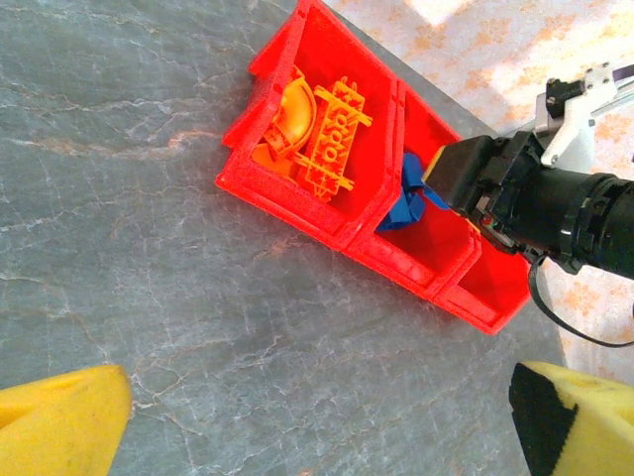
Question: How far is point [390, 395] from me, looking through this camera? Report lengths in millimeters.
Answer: 353 millimeters.

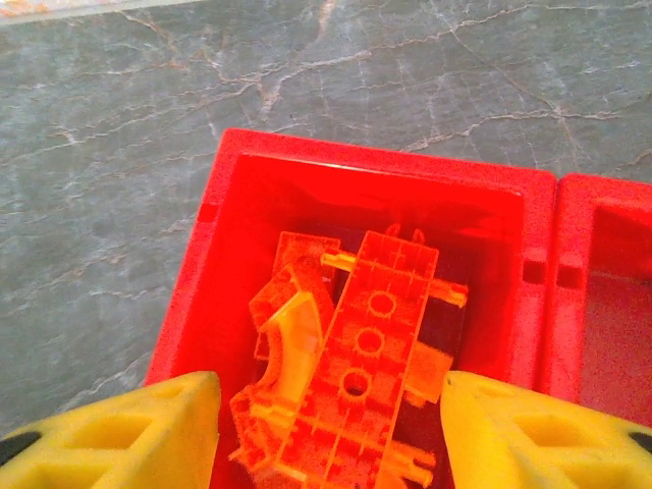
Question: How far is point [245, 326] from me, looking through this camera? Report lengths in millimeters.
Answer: 181 millimeters.

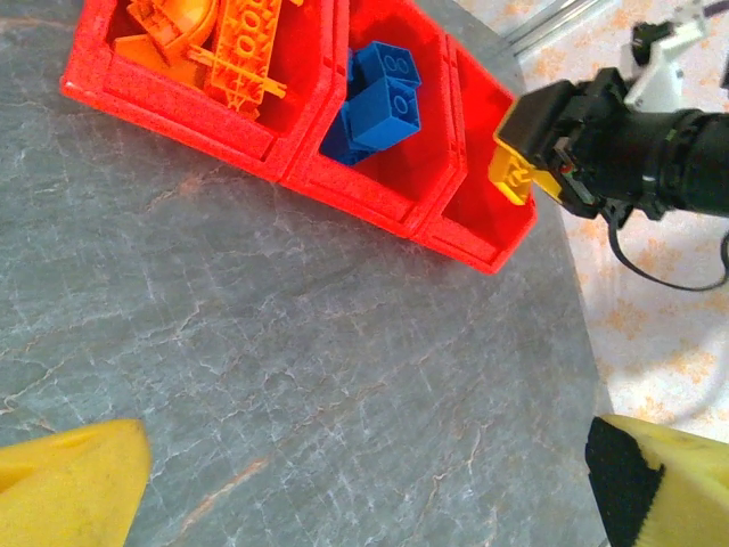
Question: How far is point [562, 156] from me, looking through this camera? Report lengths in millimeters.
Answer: 296 millimeters.

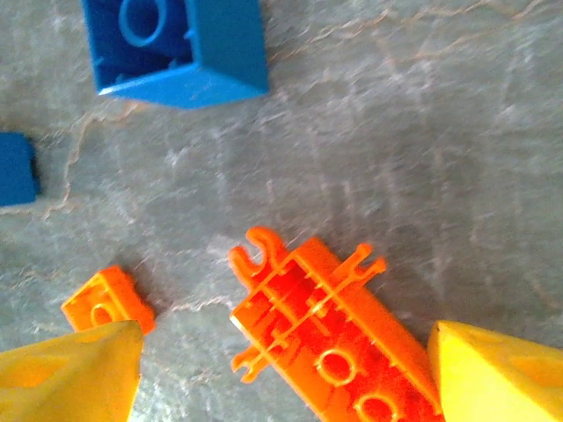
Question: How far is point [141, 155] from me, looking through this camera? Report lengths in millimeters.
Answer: 137 millimeters.

